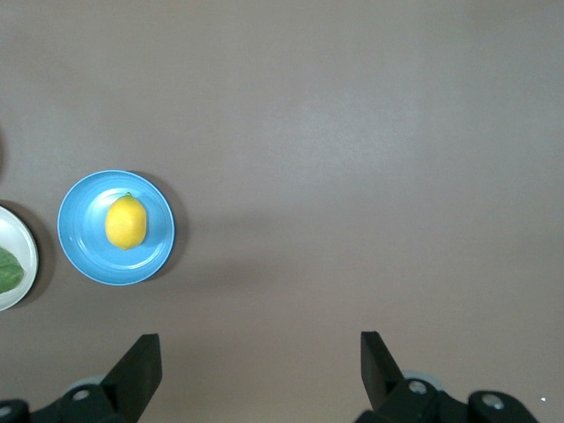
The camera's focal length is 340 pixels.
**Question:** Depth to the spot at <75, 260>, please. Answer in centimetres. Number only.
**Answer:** 58.6

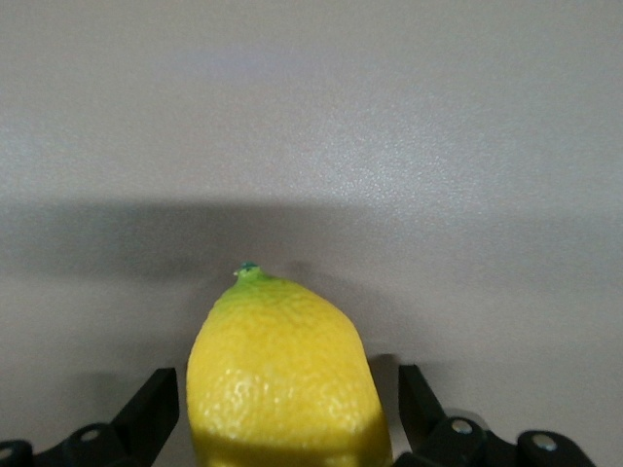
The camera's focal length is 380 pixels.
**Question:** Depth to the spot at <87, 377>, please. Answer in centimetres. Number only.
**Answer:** 15.3

